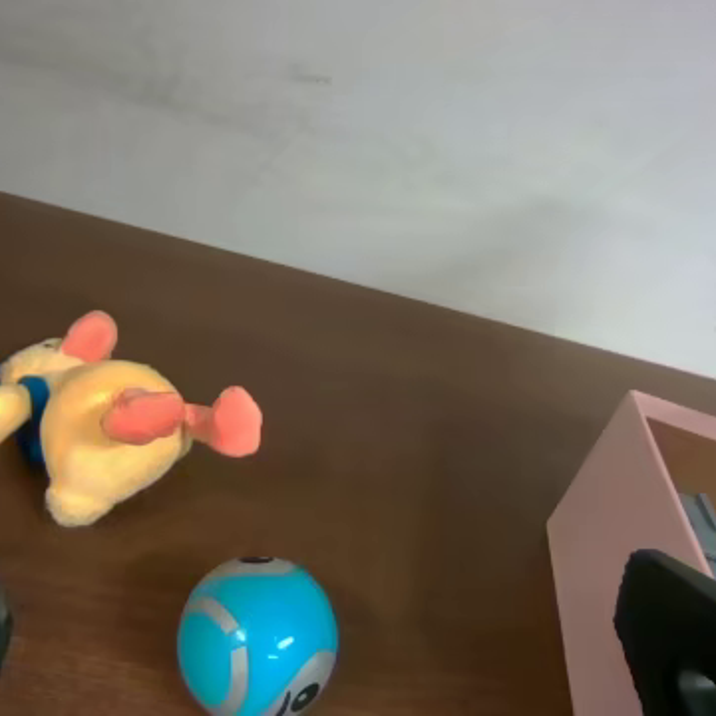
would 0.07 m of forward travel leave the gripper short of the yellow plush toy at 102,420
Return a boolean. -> True
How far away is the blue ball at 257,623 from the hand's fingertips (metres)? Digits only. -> 0.134
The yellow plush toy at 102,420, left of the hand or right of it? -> left
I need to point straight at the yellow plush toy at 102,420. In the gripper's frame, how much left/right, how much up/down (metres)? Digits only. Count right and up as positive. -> -0.086, -0.062
